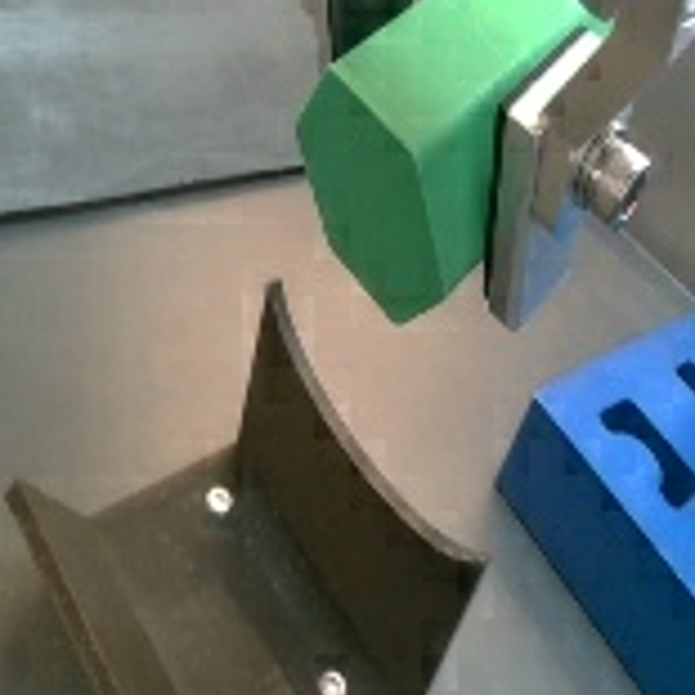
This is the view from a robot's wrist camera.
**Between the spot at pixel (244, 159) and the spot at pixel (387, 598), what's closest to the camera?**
spot at pixel (387, 598)

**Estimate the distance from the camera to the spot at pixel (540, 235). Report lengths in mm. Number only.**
127

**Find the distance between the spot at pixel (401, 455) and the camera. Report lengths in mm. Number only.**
358

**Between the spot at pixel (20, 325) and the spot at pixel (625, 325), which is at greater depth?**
spot at pixel (625, 325)

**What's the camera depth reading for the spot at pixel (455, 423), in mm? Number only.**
384

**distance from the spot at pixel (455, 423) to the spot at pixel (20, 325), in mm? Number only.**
220

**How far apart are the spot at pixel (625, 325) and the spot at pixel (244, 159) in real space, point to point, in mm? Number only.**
287

